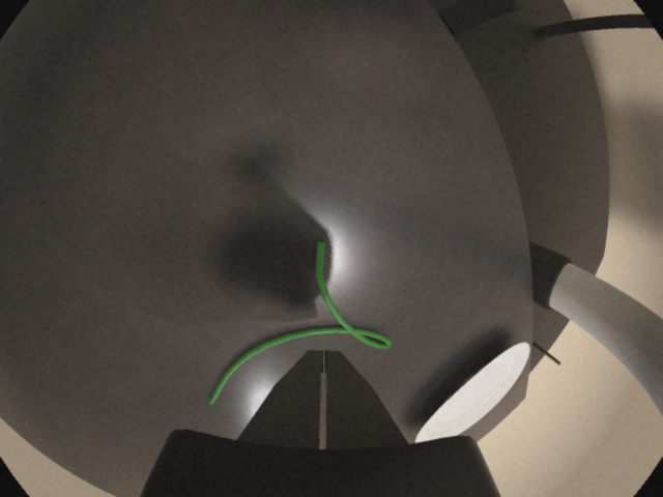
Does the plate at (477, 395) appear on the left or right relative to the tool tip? Right, that's it.
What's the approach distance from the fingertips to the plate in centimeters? The plate: 11cm.
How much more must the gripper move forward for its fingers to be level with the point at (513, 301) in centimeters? Still 10cm.
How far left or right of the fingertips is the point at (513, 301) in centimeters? Should be 24cm right.
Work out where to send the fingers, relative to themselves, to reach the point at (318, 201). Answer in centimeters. 0cm left, 9cm up and 2cm forward in the hand's frame.
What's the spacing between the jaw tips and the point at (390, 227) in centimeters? The gap is 9cm.
